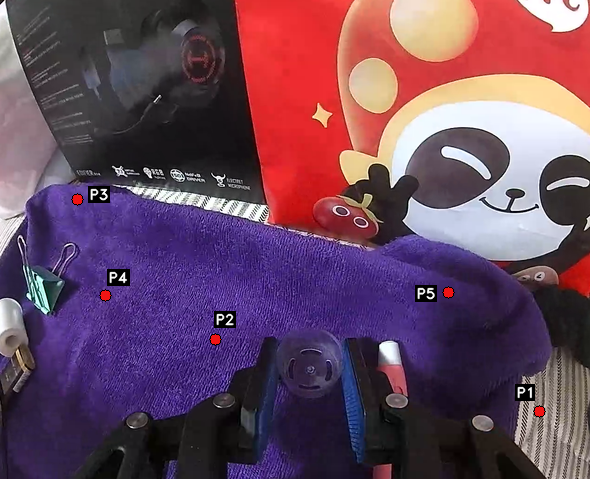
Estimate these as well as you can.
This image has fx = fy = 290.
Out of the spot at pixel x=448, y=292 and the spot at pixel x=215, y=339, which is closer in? spot at pixel x=448, y=292
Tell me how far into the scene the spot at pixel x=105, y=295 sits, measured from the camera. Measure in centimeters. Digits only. 14.4
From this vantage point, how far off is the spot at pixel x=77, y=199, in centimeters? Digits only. 15.7
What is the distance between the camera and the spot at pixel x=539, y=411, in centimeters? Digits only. 9.2
